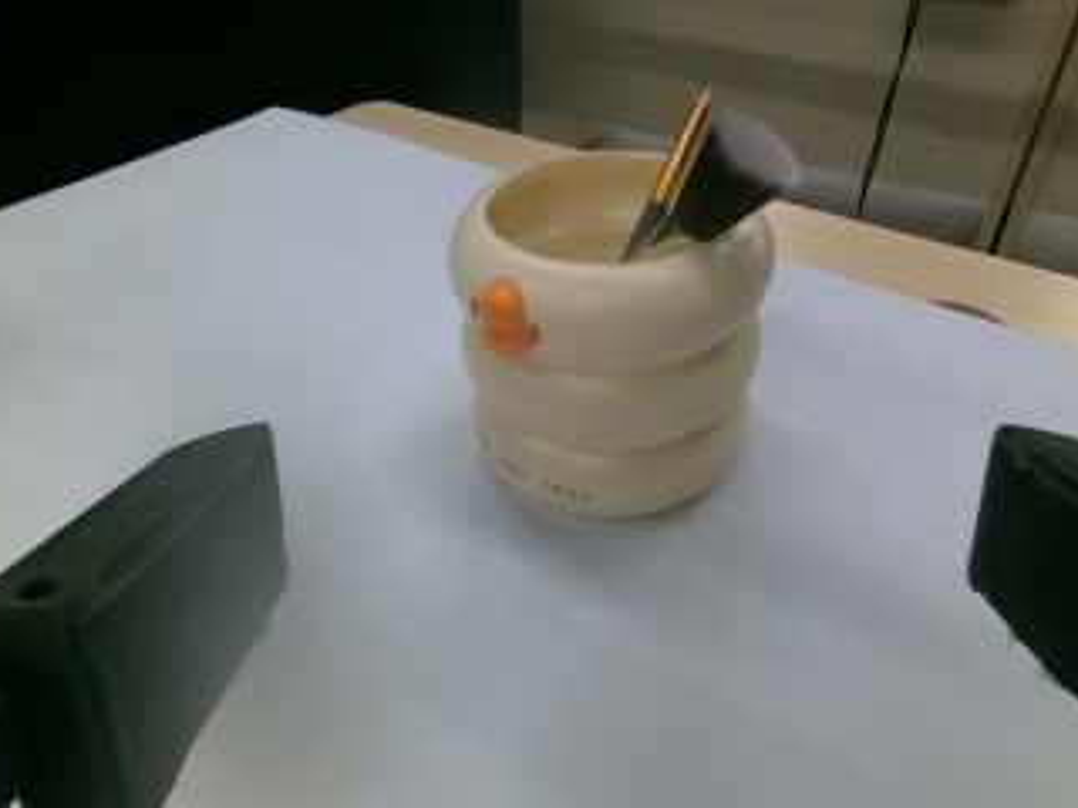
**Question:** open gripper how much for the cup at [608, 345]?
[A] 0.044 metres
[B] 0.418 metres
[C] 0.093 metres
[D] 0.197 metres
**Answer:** [C]

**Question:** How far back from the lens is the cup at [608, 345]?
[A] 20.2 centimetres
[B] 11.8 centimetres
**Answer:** [A]

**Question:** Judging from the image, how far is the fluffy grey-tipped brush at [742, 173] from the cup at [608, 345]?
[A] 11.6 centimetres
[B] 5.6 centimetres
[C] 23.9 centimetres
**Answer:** [B]

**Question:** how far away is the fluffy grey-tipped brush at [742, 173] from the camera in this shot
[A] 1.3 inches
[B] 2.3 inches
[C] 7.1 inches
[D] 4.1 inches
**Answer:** [C]

